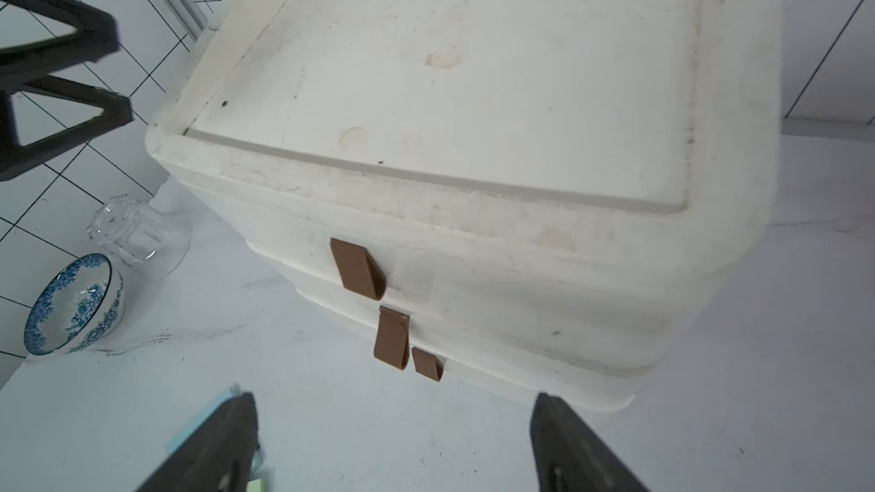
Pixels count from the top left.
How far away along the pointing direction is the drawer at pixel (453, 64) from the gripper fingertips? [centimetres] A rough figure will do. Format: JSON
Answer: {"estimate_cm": 13}
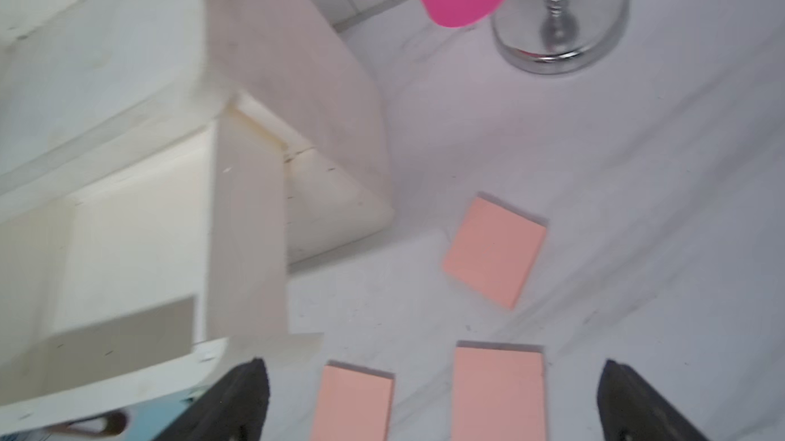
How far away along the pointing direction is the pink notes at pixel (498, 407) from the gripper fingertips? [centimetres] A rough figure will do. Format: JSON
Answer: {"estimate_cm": 14}
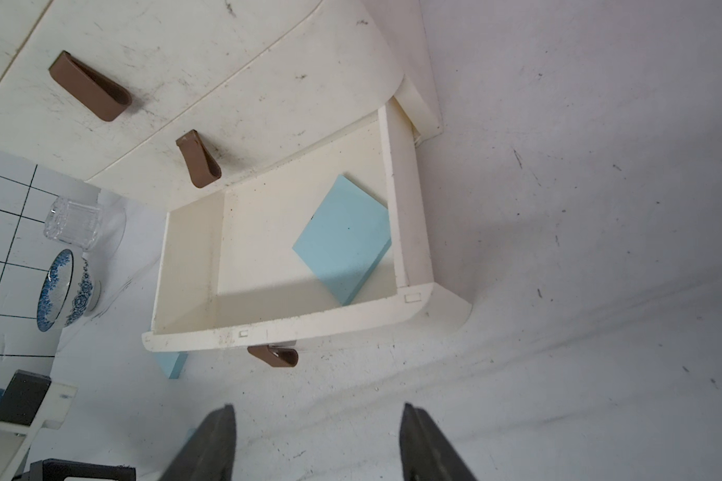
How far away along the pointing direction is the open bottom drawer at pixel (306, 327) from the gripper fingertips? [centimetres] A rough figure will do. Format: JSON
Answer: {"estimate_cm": 10}
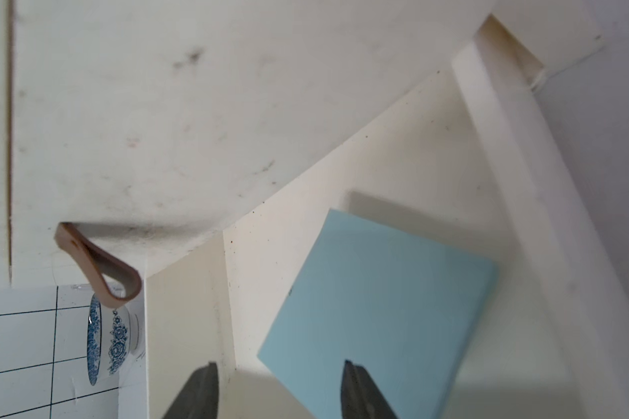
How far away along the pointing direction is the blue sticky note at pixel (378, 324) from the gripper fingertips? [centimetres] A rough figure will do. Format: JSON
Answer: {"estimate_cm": 4}
